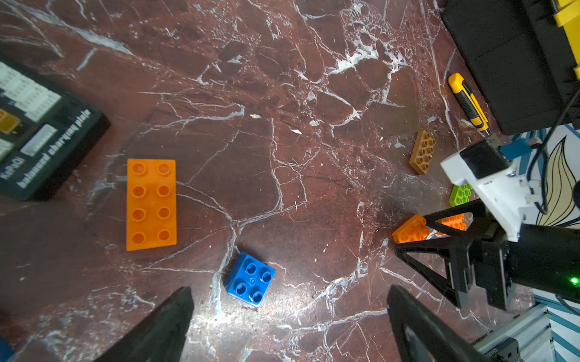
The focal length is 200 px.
If this photo were mirrored top-to-bottom, would the orange oblong brick at 414,231 appear on the left or right of the small blue lego brick at 248,281? -> Right
Subtracting the camera distance of the orange oblong brick at 414,231 from that of the small blue lego brick at 248,281, is the result negative or positive? -> Negative
If this photo were rotated a quarter turn clockwise, would the small blue lego brick at 248,281 end up above or below the orange oblong brick at 414,231? -> Above
Leaving out the nearer of the small blue lego brick at 248,281 and the orange oblong brick at 414,231 to the camera, is the orange oblong brick at 414,231 the one left? -> Yes
